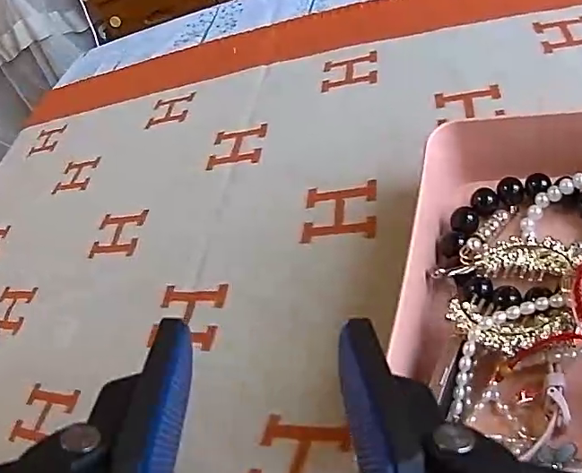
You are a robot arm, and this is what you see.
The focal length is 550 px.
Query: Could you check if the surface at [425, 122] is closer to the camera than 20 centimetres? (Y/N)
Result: N
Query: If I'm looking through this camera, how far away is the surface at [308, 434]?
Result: 24.5 centimetres
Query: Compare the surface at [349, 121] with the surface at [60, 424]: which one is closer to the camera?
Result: the surface at [60, 424]
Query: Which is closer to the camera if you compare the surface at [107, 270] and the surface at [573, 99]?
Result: the surface at [573, 99]
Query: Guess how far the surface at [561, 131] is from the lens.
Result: 25.3 centimetres
